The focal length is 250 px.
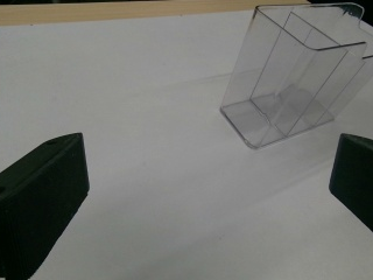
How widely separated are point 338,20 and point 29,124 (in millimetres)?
296

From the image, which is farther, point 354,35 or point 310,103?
point 354,35

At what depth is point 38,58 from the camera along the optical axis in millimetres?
263

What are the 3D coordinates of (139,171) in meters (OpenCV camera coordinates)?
(-0.036, 0.024, 0.197)

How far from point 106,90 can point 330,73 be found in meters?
0.196

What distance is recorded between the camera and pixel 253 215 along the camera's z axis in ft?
0.618

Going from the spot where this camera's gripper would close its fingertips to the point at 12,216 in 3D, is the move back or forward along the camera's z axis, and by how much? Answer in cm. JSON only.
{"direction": "back", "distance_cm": 5.4}

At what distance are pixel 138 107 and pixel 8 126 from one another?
0.105 m

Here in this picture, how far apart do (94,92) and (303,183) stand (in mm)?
208

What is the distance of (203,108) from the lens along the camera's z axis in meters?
0.255

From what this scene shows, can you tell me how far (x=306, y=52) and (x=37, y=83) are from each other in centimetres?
23.1

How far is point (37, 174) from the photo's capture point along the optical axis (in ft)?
0.221

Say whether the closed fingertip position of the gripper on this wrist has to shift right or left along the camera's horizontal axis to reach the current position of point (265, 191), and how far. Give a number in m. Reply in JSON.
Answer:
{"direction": "right", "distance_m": 0.051}

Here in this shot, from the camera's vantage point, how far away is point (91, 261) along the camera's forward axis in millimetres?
151

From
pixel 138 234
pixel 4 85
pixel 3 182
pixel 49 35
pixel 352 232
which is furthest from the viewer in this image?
pixel 49 35

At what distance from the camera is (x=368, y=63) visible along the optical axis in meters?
0.206

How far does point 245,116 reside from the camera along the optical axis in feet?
0.765

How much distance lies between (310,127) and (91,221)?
222mm

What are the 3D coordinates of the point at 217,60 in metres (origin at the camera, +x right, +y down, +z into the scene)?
(0.039, -0.101, 0.319)

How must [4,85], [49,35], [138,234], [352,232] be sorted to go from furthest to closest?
[49,35] > [4,85] > [352,232] > [138,234]

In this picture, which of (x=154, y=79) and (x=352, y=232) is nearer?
(x=352, y=232)

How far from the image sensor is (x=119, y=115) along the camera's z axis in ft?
0.758

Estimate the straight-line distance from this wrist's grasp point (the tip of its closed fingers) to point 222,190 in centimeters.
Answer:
9.2

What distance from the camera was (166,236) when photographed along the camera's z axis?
0.168m

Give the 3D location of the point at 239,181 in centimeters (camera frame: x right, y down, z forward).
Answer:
(4.3, 3.4, 20.6)

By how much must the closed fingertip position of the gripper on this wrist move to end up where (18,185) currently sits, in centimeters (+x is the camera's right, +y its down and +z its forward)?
(-5.3, 0.3, -5.1)

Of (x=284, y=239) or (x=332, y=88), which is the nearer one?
(x=284, y=239)
